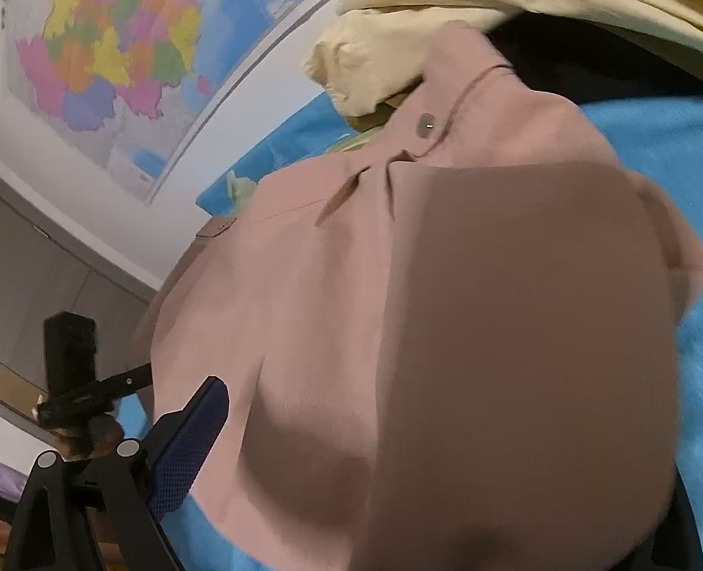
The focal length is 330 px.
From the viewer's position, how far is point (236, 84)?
15.41 inches

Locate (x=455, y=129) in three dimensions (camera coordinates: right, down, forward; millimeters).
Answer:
(44, -67, 127)

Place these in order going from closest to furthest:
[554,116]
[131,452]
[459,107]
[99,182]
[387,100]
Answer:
[131,452] < [554,116] < [459,107] < [387,100] < [99,182]

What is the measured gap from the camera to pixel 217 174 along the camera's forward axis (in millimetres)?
601

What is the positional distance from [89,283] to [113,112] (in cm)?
111.1

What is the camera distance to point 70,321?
0.241 meters

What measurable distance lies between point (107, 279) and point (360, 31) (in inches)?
63.33

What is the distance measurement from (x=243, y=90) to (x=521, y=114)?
1.401 ft

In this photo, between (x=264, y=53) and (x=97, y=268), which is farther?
(x=97, y=268)

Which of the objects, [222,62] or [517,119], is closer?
[517,119]

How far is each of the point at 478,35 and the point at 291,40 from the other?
304 millimetres

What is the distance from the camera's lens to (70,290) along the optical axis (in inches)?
45.53

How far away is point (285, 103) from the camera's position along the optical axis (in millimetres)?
411

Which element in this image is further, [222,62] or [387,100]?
[222,62]

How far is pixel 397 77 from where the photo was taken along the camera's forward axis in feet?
0.579

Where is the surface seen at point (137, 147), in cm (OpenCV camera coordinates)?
(-46.4, -30.5, 57.2)

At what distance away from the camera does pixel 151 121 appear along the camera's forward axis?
49.1 centimetres

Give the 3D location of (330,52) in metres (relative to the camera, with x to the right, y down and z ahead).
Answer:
(-0.014, -0.154, 0.182)

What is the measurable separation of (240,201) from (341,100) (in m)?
0.453

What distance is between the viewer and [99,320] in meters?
1.218

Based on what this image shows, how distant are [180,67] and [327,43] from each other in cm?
34.8

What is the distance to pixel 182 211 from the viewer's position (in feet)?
2.549

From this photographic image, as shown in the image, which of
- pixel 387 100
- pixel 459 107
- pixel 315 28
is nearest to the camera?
pixel 459 107
